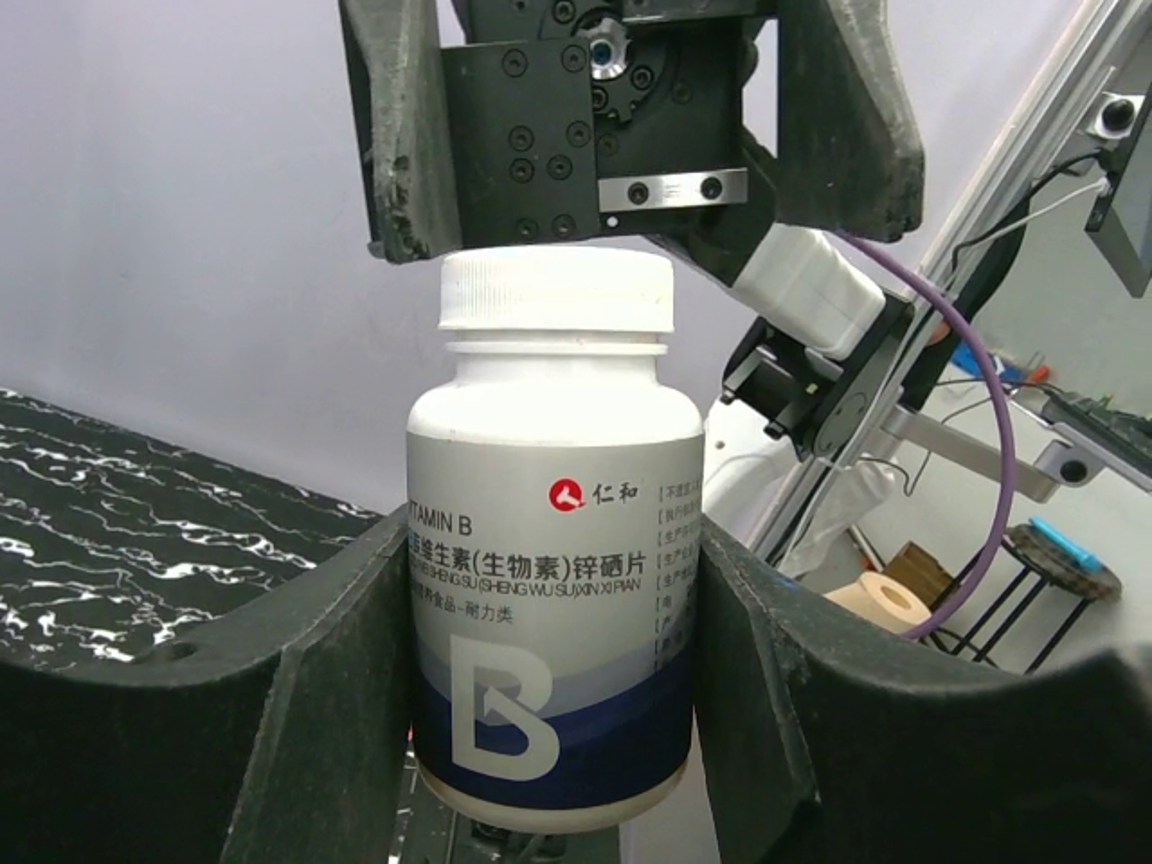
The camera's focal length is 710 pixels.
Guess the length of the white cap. 1.4 inches
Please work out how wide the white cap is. 0.5 inches
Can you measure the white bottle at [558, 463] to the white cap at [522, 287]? 1.0 inches
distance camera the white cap 4.0 inches
